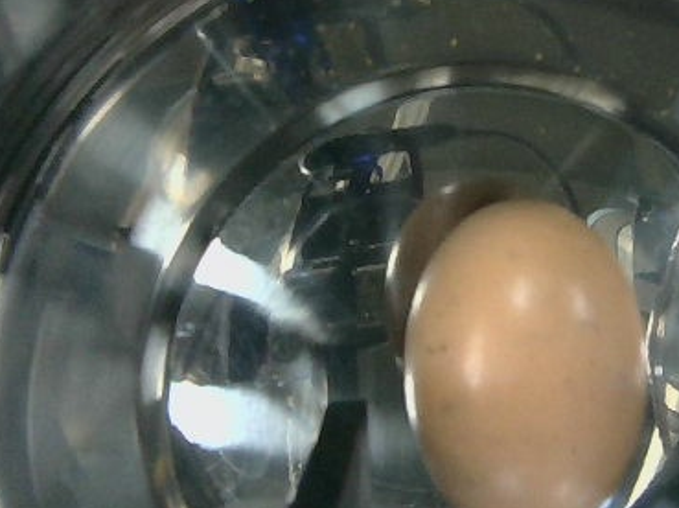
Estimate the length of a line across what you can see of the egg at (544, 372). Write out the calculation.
Physical size ~ 4.2 cm
Edges: (405, 372), (644, 372)
Apparent size = 644 - 405 = 239 px
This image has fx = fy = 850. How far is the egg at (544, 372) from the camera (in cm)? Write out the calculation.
Distance from the camera = focal length * physical size / apparent size = 850 * 4.2 / 239 = 14.9 cm
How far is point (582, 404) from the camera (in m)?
0.139
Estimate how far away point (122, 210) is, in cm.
15.8
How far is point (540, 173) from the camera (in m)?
0.181
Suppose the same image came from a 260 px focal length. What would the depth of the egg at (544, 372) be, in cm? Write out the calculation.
Distance from the camera = focal length * physical size / apparent size = 260 * 4.2 / 239 = 4.6 cm
